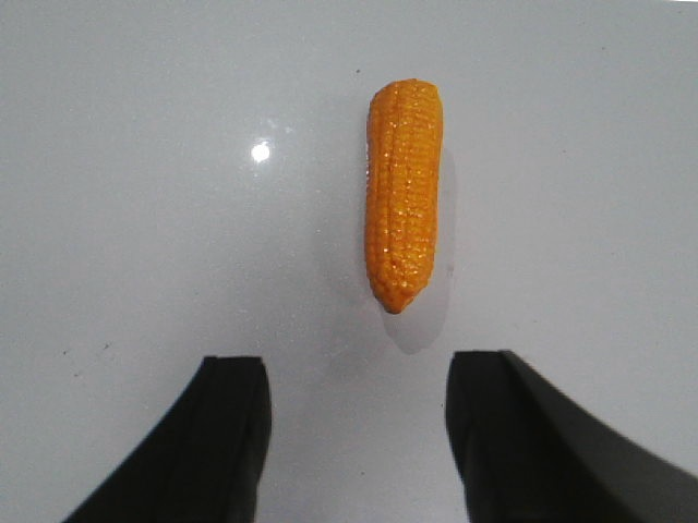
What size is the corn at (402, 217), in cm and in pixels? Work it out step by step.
Real span: about 13.1 cm
Opposite edges: (400, 312), (406, 80)
Span in the image = sqrt((406 - 400)^2 + (312 - 80)^2) = 232 px
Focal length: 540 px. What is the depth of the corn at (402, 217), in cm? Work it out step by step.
Distance from the camera = focal length * real span / span in the image = 540 * 13.1 / 232 = 30.5 cm
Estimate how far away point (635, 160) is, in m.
0.329
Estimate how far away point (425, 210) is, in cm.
28.0
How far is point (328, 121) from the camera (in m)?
0.349
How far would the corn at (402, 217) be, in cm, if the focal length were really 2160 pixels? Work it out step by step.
Distance from the camera = focal length * real span / span in the image = 2160 * 13.1 / 232 = 122.0 cm
